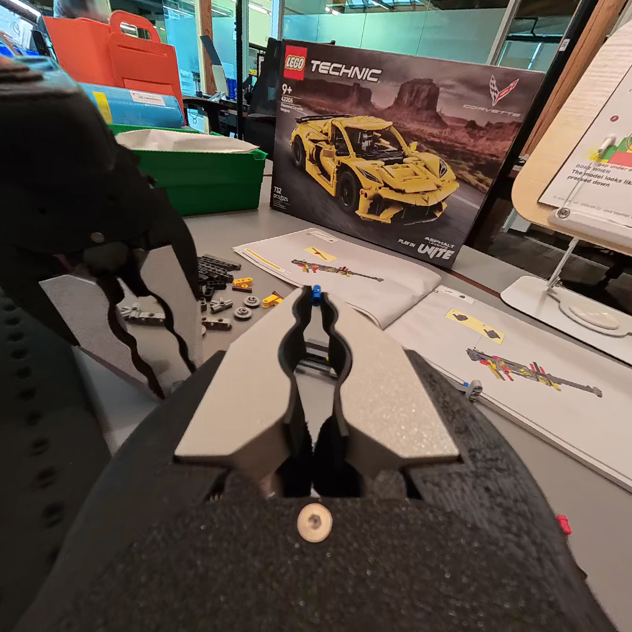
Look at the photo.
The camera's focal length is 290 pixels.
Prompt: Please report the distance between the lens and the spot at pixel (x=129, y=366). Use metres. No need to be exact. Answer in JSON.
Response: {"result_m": 0.19}

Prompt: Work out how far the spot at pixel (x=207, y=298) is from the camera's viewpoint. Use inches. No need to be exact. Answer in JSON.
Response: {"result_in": 13}

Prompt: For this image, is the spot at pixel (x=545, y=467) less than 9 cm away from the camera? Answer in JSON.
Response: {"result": false}

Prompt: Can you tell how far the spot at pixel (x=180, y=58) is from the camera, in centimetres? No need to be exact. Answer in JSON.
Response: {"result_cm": 493}

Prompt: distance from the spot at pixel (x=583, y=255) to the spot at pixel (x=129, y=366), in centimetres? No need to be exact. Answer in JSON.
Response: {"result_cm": 365}

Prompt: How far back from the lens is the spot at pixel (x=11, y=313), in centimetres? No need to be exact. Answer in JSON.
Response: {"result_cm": 24}

